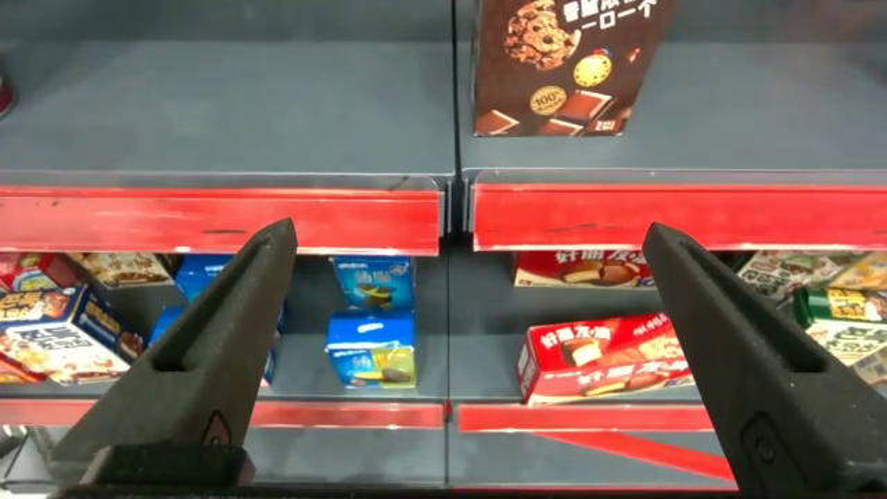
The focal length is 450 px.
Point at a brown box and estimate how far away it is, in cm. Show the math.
Pixel: (564, 50)
Opposite edges: (476, 68), (647, 68)
Span in the image = 647 − 476 = 171 px
Physical span ≈ 9.2 cm
Depth = focal length × physical span / span in the image = 450 × 9.2 / 171 = 24.2 cm
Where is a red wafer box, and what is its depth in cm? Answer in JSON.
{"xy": [589, 359], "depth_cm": 49.6}
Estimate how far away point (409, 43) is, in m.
0.351
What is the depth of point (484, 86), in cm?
25.2
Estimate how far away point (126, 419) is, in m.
0.066
